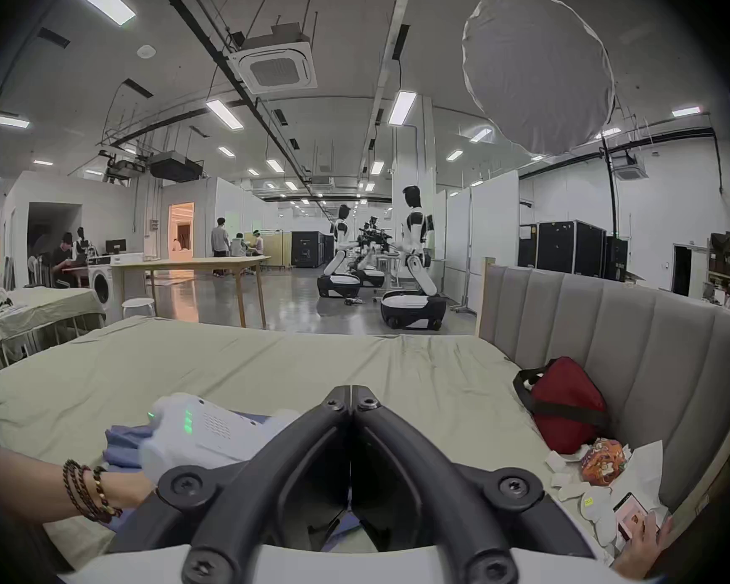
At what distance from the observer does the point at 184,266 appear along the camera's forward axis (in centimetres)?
167.2

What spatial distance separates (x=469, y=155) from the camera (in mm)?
7184

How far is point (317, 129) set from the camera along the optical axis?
6762 millimetres

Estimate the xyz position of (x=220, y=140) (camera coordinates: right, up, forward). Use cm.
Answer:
(-512.0, 545.5, 637.3)

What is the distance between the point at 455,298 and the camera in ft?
11.817

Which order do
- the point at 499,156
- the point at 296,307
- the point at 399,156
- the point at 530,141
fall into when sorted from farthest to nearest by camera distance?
the point at 499,156 → the point at 399,156 → the point at 296,307 → the point at 530,141

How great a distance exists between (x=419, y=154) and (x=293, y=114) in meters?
4.132

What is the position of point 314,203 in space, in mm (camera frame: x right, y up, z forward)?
(-1765, 3168, 7997)

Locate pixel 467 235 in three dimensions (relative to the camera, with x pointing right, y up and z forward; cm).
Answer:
(148.7, 80.1, 317.5)

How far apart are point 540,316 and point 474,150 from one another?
8.631 m

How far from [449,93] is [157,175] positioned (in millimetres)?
8426

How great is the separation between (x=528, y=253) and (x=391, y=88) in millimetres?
5139

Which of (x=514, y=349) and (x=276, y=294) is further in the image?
(x=276, y=294)

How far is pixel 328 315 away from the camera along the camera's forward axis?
3.028m

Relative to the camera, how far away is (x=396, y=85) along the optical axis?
4520 mm

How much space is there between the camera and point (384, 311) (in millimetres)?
2587

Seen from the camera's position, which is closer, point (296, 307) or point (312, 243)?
point (296, 307)

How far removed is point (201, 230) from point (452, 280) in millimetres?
6894

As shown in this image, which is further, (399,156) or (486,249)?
(399,156)

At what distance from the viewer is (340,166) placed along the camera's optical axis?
8483mm

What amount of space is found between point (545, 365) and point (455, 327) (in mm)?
2071

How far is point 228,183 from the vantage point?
247.31 inches

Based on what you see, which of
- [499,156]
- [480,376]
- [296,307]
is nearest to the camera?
[480,376]
